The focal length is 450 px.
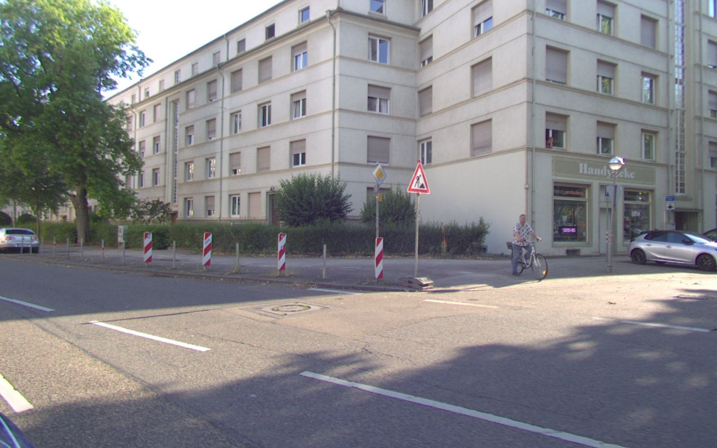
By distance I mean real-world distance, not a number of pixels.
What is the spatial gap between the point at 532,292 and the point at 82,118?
28780 mm

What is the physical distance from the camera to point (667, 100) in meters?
24.3

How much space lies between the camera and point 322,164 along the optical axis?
26477 millimetres

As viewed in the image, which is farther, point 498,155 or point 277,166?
point 277,166

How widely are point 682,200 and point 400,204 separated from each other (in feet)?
56.0

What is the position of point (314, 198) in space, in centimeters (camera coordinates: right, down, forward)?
(-212, -122, 2163)

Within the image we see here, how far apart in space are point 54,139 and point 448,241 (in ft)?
87.9

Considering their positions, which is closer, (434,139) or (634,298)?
(634,298)

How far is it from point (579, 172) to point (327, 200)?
12074 millimetres

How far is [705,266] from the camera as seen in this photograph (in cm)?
1636

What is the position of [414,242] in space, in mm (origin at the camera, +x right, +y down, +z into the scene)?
(2344, 746, 18698)

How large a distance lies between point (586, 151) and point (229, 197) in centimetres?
2422

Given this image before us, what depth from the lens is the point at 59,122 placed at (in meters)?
28.0

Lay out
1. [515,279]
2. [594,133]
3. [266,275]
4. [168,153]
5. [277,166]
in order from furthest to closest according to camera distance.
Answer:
[168,153]
[277,166]
[594,133]
[266,275]
[515,279]

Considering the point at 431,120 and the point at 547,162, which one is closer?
the point at 547,162

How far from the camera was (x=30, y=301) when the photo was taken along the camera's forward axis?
354 inches

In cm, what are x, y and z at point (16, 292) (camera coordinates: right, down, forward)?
(-760, 148, 1022)

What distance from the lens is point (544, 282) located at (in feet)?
38.8

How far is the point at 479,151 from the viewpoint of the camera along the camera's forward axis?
22732mm

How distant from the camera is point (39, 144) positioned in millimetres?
30126

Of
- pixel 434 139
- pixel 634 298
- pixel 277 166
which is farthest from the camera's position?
pixel 277 166

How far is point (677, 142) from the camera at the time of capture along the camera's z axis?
25307 millimetres

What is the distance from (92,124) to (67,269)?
14816mm
